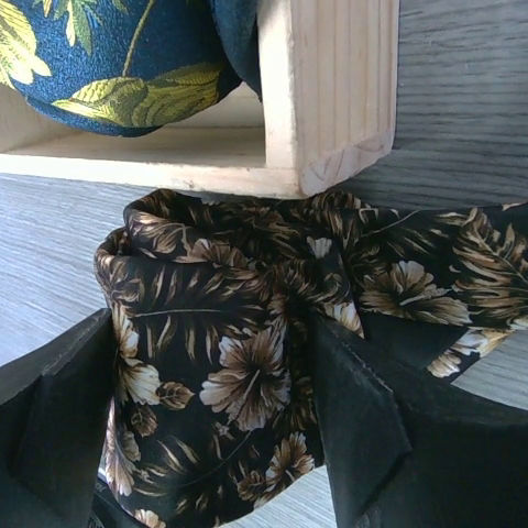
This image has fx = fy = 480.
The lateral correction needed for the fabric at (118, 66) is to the left.
